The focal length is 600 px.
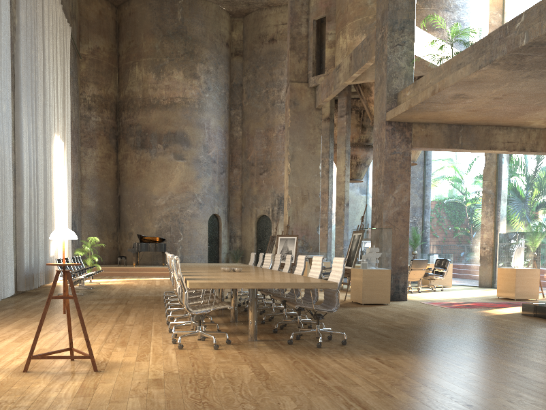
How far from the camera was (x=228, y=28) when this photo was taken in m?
28.0

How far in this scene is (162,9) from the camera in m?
26.1

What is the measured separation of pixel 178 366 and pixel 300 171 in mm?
14863

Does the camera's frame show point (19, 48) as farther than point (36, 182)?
No

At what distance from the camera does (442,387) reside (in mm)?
4763

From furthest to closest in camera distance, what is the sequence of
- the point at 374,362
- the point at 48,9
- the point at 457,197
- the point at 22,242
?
the point at 457,197 > the point at 48,9 > the point at 22,242 > the point at 374,362

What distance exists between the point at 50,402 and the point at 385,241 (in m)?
52.9

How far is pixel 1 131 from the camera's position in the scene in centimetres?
1175

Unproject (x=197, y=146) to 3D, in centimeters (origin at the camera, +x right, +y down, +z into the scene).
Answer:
(-325, -244, 2606)

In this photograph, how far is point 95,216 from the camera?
25444 mm

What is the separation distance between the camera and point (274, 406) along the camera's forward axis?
4.10 m

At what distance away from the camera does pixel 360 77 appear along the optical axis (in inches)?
672

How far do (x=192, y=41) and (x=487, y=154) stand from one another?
44.6 ft

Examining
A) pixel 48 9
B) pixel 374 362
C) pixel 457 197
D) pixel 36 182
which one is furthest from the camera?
pixel 457 197

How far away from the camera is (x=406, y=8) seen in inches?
531

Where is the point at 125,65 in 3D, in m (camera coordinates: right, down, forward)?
(-6.35, -5.94, 26.65)

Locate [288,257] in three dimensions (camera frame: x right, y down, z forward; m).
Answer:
(0.26, 0.85, 9.70)

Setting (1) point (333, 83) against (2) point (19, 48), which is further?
(1) point (333, 83)

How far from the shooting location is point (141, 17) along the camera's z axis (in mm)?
26262

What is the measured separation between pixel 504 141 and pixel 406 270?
142 inches

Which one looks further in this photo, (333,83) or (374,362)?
(333,83)

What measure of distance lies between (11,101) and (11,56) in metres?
1.33

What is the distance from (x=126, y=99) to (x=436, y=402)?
2422cm
